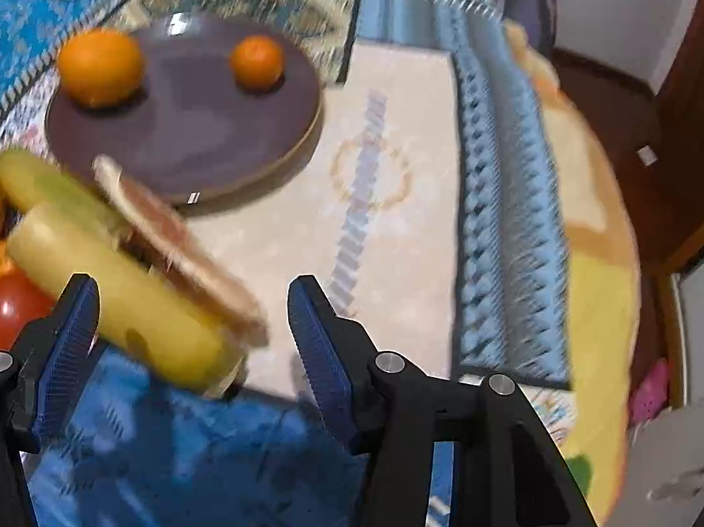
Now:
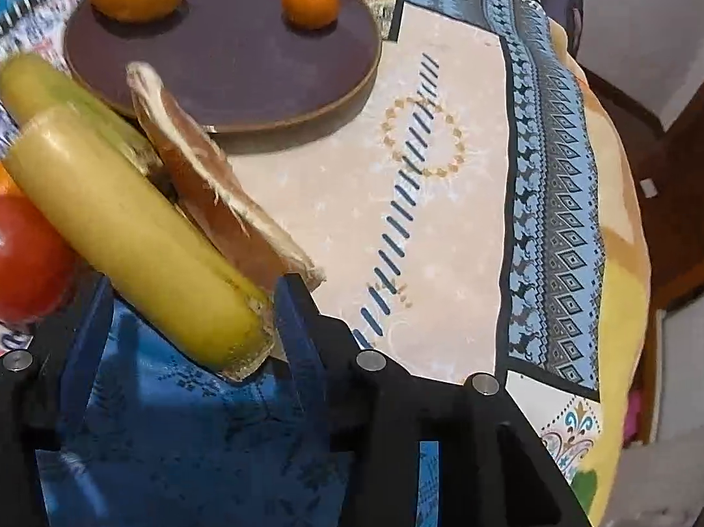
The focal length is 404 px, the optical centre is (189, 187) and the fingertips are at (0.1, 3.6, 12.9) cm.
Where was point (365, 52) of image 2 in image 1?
[309, 105]
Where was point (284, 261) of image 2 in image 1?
[229, 307]
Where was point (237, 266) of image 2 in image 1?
[201, 309]
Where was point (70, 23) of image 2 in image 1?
[50, 110]
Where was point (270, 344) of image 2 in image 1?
[235, 369]
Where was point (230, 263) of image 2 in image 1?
[194, 306]
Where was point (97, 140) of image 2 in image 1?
[76, 226]
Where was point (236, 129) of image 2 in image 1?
[195, 195]
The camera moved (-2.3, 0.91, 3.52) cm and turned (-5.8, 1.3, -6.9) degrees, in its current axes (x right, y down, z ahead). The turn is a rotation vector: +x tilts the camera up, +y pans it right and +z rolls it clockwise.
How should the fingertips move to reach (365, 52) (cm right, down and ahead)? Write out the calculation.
Same point in image 1: (309, 105)
Lens distortion: too large to triangulate
Depth by eye ≈ 20.6 cm
Right of the camera ≈ 10.1 cm
Down from the camera ≈ -7.7 cm
From the fingertips = (right, down, depth) - fingertips = (10.1, -7.7, 20.6) - (0.1, 3.6, 12.9) = (10.0, -11.3, 7.7) cm
Would the fingertips close on that exact spot? no
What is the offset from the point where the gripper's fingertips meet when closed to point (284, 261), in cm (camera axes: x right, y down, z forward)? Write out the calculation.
Same point in image 1: (229, 307)
Lens distortion: small
Corrected for the turn = (229, 307) rotated by (5.8, -1.3, 6.9) degrees = (207, 267)
Parallax in x = 207 - 284 = -77 px
Pixels from centre = 207 - 189 = 18 px
Depth = (focal length * move right - pixels from centre * move ahead) / parallax = (404 * (-2.3) - 18 * 3.52) / (-77) = (-929.2 - 63.36) / (-77) = -992.56 / (-77) = 12.9 cm
Right of the camera ≈ 3.1 cm
Down from the camera ≈ 2.5 cm
From the fingertips = (right, down, depth) - fingertips = (3.1, 2.5, 12.9) - (0.1, 3.6, 12.9) = (3.0, -1.1, 0.0) cm
Would the fingertips close on that exact spot? maybe
